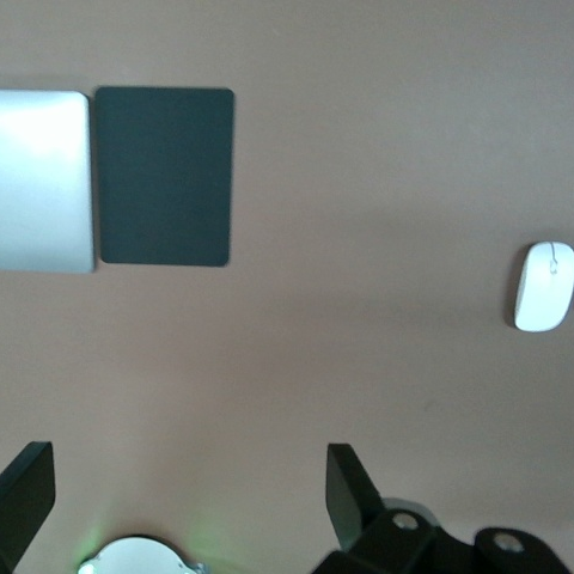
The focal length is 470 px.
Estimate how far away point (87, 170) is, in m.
0.544
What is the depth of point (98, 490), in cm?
67.8
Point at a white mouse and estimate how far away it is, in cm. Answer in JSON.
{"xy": [545, 287], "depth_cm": 55.2}
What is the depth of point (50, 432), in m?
0.654
